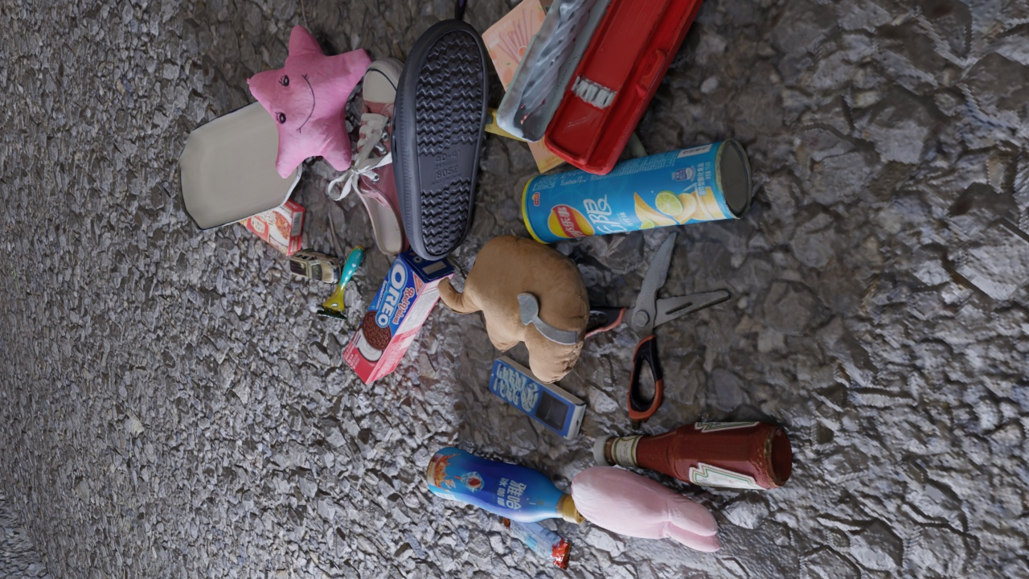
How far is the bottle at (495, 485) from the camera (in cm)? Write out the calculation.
Opposite edges: (426, 476), (584, 517)
Physical size across the view ≈ 19.7 cm
Size in pixels = √((584 − 426)² + (517 − 476)²) = 163 px
Focal length ≈ 740 px
Distance = focal length × physical size / size in pixels = 740 × 19.7 / 163 = 89.4 cm
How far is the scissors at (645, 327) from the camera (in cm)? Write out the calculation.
Opposite edges: (626, 396), (731, 295)
Physical size across the view ≈ 15.0 cm
Size in pixels = √((731 − 626)² + (396 − 295)²) = 146 px
Distance = focal length × physical size / size in pixels = 740 × 15.0 / 146 = 76.0 cm
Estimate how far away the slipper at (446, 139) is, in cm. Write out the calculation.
Opposite edges: (452, 19), (426, 259)
Physical size across the view ≈ 26.4 cm
Size in pixels = √((452 − 426)² + (259 − 19)²) = 241 px
Distance = focal length × physical size / size in pixels = 740 × 26.4 / 241 = 81.1 cm
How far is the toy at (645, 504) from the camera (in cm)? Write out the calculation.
Opposite edges: (571, 485), (717, 534)
Physical size across the view ≈ 15.9 cm
Size in pixels = √((717 − 571)² + (534 − 485)²) = 154 px
Distance = focal length × physical size / size in pixels = 740 × 15.9 / 154 = 76.4 cm
